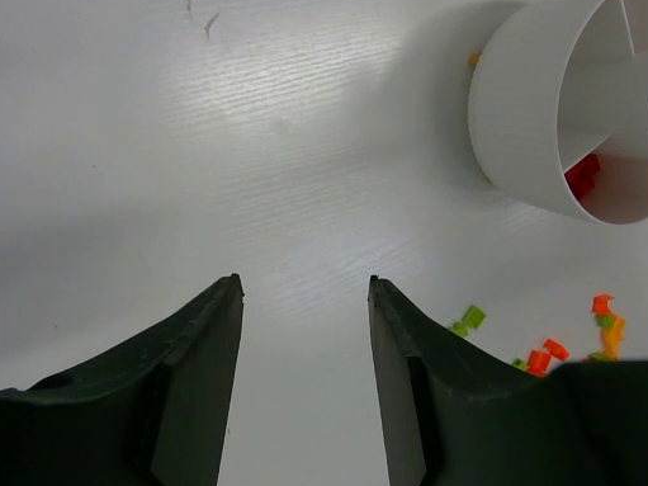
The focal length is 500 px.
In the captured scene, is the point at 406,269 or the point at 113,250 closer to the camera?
the point at 113,250

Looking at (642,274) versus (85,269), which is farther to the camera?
(642,274)

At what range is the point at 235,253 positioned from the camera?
0.309 m

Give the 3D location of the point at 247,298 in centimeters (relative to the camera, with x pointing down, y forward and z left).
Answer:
(3.6, 32.1, 4.9)

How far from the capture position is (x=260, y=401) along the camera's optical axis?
34.5 centimetres

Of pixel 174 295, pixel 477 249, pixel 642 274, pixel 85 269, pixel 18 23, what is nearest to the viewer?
pixel 18 23

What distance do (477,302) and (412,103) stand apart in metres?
0.172

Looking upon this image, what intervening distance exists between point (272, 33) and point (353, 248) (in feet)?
0.482

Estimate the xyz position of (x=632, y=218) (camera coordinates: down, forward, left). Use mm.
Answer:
(-16, 322, -202)

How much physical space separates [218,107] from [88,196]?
87mm

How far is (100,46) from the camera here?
0.251 meters

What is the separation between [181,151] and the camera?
281 millimetres

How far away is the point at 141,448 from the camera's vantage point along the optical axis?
73 mm

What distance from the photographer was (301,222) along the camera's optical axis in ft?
1.057

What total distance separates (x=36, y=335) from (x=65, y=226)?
6.4 cm

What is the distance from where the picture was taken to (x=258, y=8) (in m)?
0.277

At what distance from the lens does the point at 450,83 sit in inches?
13.42

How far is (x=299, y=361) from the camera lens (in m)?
0.349

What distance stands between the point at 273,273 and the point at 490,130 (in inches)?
6.58

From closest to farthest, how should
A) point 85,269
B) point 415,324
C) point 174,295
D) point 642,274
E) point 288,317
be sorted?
point 415,324, point 85,269, point 174,295, point 288,317, point 642,274

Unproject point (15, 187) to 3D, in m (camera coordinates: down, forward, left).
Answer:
(-0.029, 0.252, 0.158)

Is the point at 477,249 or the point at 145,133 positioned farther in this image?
the point at 477,249

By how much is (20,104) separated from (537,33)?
0.283 meters
